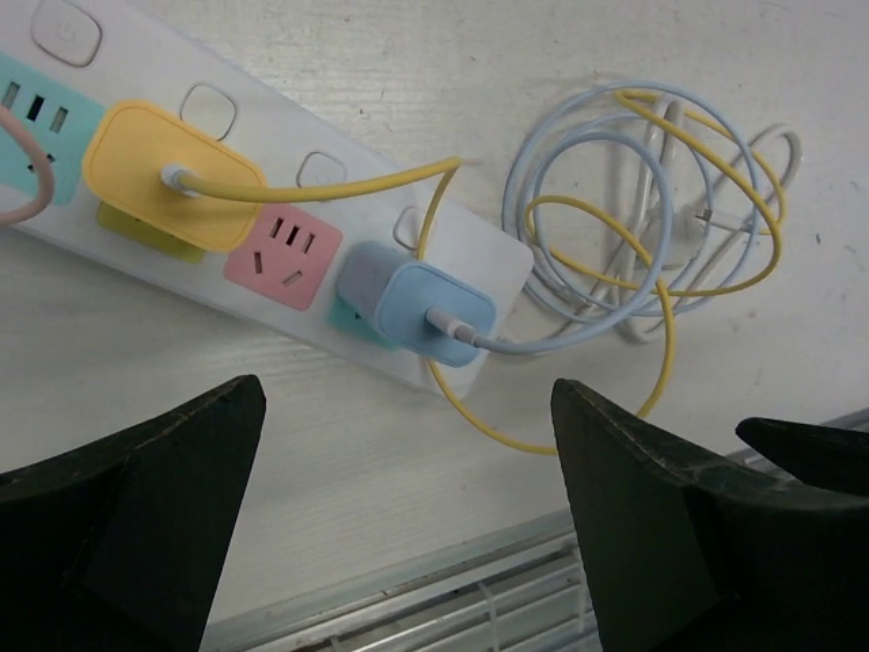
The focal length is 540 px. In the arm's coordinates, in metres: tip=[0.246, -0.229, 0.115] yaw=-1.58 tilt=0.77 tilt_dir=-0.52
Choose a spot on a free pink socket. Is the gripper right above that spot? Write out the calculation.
Free pink socket: pixel (285, 257)
Spot straight below the gripper: (337, 336)
Error right in the image ~ -0.018 m
Error up in the image ~ 0.032 m
Image right, in the arm's axes = (cos(yaw), sin(yaw)) = (cos(-1.58), sin(-1.58)) = (-0.009, -1.000)
Image up, in the arm's axes = (-sin(yaw), cos(yaw)) = (1.000, -0.009)
Move = error right * image right + error up * image up = -0.018 * (-0.009, -1.000) + 0.032 * (1.000, -0.009) = (0.032, 0.018) m
Goal = tip + move = (0.246, -0.229) + (0.032, 0.018) = (0.278, -0.211) m
Length of the move = sqrt(0.032**2 + 0.018**2) = 0.037 m
Lined up (within 0.02 m)? 0.037 >= 0.02, so no
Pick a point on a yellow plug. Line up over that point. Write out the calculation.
Yellow plug: pixel (140, 139)
Spot straight below the gripper: (337, 336)
Error right in the image ~ -0.061 m
Error up in the image ~ 0.066 m
Image right, in the arm's axes = (cos(yaw), sin(yaw)) = (cos(-1.58), sin(-1.58)) = (-0.009, -1.000)
Image up, in the arm's axes = (-sin(yaw), cos(yaw)) = (1.000, -0.009)
Move = error right * image right + error up * image up = -0.061 * (-0.009, -1.000) + 0.066 * (1.000, -0.009) = (0.067, 0.060) m
Goal = tip + move = (0.246, -0.229) + (0.067, 0.060) = (0.313, -0.169) m
Length of the move = sqrt(0.067**2 + 0.060**2) = 0.090 m
Lined up to begin with (within 0.02 m)? 0.090 >= 0.02, so no
